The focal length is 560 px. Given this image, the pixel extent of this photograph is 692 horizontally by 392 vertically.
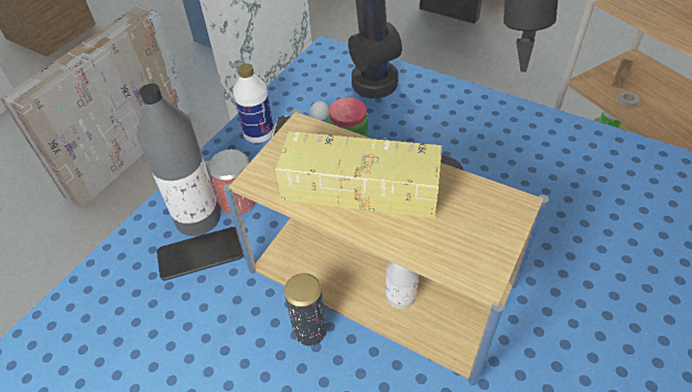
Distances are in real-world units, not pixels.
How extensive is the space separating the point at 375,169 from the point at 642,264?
52.7 centimetres

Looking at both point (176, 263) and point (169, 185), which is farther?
point (176, 263)

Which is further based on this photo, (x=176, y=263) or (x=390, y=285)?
(x=176, y=263)

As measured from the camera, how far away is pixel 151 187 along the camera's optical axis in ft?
7.751

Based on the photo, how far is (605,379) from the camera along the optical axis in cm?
83.1

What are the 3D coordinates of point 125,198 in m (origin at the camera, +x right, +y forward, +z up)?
(-0.945, 2.328, -0.013)

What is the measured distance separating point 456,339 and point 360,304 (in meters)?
0.157

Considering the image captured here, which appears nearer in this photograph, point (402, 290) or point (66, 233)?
point (402, 290)

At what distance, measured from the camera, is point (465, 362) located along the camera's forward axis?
2.773 feet

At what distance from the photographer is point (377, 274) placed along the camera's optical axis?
3.103 feet

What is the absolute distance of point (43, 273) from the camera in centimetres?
209.8

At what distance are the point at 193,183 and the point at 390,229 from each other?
369 millimetres

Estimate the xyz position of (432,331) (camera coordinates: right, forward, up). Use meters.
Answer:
(0.133, 0.878, -0.210)

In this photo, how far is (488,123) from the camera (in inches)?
46.39

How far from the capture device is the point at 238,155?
0.992 meters

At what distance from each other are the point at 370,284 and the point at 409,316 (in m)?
0.083

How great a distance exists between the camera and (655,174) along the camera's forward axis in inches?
42.27
